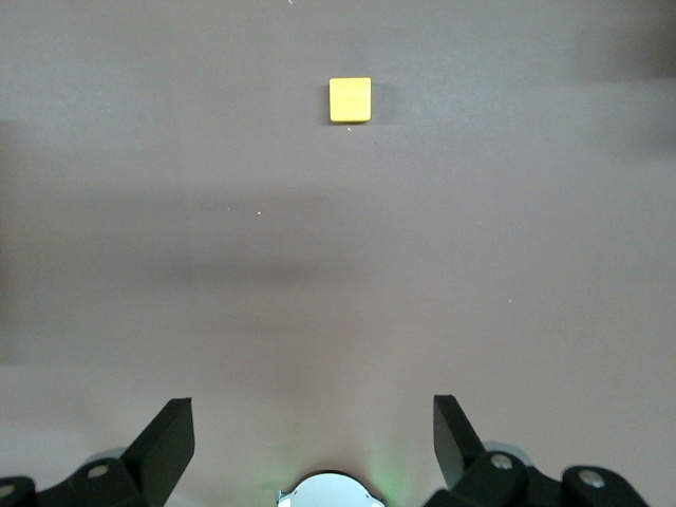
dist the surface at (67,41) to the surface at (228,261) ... 0.362 m
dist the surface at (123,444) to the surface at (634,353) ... 0.862 m
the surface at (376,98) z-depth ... 0.540 m
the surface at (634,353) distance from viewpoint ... 0.617 m
